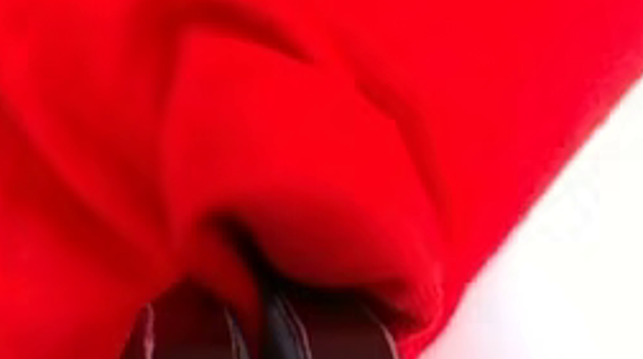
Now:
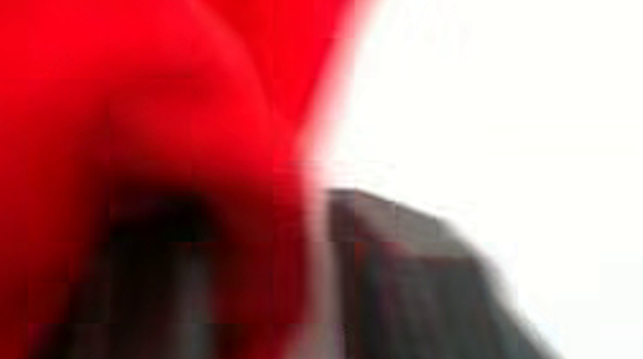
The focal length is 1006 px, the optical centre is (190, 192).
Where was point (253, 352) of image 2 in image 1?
moved
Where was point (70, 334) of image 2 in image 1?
on the gripper
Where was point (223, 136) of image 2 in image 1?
moved
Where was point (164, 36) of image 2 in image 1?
moved
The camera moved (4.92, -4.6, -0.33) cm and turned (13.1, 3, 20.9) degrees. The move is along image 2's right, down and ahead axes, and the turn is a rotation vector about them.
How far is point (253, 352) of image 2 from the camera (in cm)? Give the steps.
Match in image 1: it moved, so can't triangulate
Depth ~ 8.8 cm
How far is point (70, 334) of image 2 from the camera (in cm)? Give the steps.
Match in image 1: it moves with the camera, so can't triangulate
Depth ~ 6.9 cm
